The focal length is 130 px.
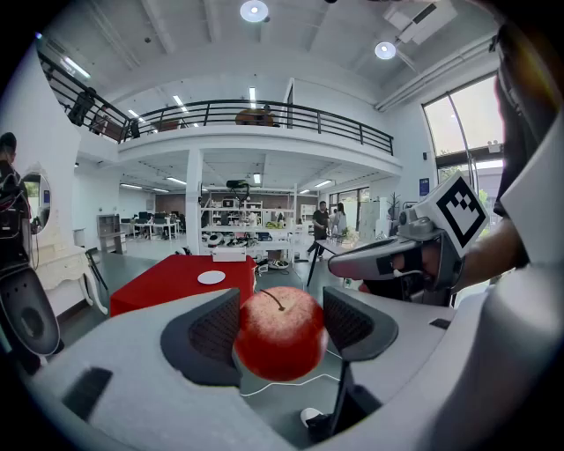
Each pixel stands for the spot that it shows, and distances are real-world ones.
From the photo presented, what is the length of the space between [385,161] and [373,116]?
5.650ft

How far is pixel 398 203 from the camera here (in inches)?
125.42

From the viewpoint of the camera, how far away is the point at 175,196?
5.747 metres

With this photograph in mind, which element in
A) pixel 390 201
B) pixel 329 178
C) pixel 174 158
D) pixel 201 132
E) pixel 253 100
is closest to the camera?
pixel 201 132

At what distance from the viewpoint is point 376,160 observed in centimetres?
289.4

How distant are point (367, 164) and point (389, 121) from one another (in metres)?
2.543

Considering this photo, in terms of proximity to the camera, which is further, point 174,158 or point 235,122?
point 174,158

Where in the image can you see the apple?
[280,331]

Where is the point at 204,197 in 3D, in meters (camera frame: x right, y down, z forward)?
(-4.021, -1.366, 6.337)

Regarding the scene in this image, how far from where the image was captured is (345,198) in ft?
20.322

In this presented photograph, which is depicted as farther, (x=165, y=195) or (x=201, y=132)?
(x=165, y=195)

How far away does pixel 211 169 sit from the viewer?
412.5 centimetres

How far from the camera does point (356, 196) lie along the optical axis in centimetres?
549.1

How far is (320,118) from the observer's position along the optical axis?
271.3cm

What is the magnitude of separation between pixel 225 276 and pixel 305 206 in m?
5.758

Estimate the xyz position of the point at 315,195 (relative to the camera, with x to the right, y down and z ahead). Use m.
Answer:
(1.639, -1.351, 6.259)

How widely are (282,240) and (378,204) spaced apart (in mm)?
3238

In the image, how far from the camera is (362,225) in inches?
171.54
